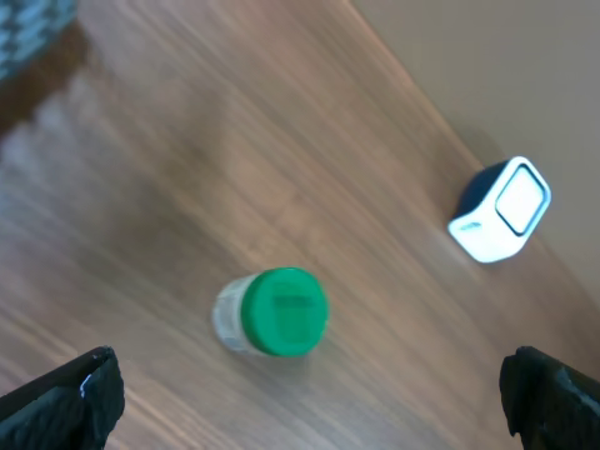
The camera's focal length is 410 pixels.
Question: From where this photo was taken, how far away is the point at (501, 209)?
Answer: Approximately 0.508 m.

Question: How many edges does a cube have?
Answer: 12 edges

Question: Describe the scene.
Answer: A wooden surface is seen from above, with a small green-lidded container near the middle and a white and dark device-like object to the right. Part of a blue-green woven-looking item shows at the top left. Black gripper fingers reach in from the lower left and right edges.

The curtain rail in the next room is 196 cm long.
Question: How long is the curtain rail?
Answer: 196 cm

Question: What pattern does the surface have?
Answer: Streaky wood grain

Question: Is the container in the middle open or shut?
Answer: It is shut.

